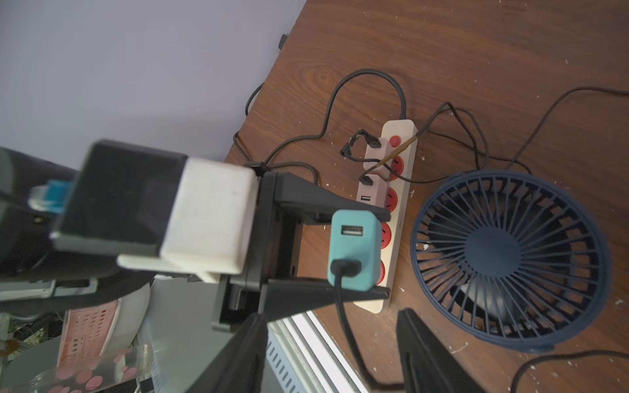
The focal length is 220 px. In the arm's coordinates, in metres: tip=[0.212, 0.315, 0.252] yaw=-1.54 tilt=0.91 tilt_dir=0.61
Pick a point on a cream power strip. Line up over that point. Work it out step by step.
Cream power strip: pixel (397, 190)
Where the gripper would land: (369, 306)
Offset right in the picture: about -0.021 m (as if seen from straight overhead; perspective puts the point's pixel right of the landing spot)
Offset up in the picture: about 0.108 m
Picture right, in the arm's axes = (cos(yaw), sin(yaw)) = (cos(-1.54), sin(-1.54)) = (0.031, -1.000)
Picture up, in the arm's axes = (-sin(yaw), cos(yaw)) = (1.000, 0.031)
Move = offset right * picture right + offset up * picture up = -0.021 * (0.031, -1.000) + 0.108 * (1.000, 0.031) = (0.107, 0.024) m
Target = tip + move = (0.212, 0.315) + (0.107, 0.024) = (0.319, 0.339) m
Length of the move = sqrt(0.107^2 + 0.024^2) = 0.110 m
Lined up already (within 0.02 m)? 0.110 >= 0.02, so no
